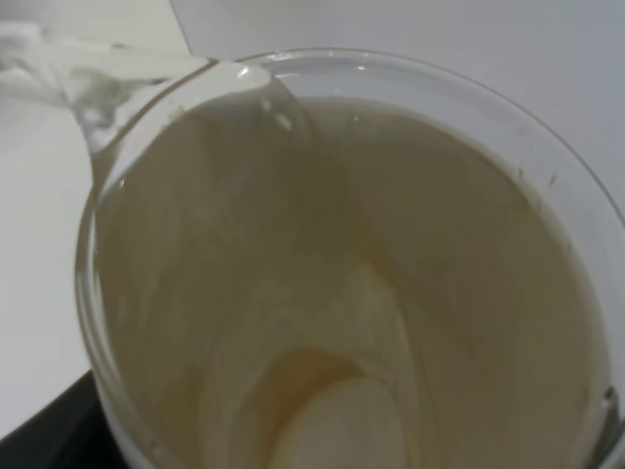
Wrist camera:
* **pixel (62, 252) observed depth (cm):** 29.0
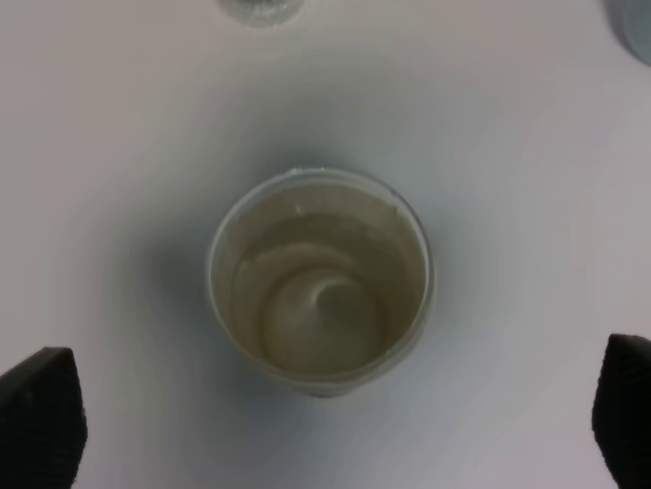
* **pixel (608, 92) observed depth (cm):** 37.6
